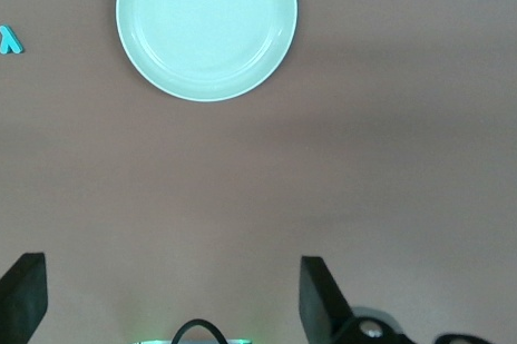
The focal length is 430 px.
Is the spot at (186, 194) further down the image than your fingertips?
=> no
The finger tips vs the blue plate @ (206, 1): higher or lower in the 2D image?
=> lower
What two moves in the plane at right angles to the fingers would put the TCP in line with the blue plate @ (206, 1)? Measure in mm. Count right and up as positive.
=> (+15, +142)
